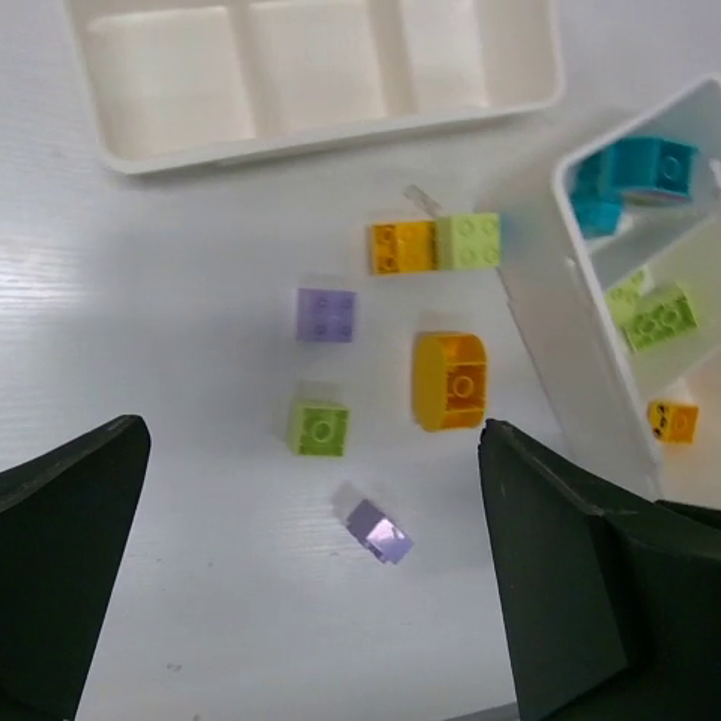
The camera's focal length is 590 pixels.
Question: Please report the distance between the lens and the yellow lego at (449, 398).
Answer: about 38 centimetres

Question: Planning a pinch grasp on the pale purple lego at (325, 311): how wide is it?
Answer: about 3 centimetres

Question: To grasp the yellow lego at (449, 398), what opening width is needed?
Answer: about 5 centimetres

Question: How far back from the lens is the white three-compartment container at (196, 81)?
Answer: about 32 centimetres

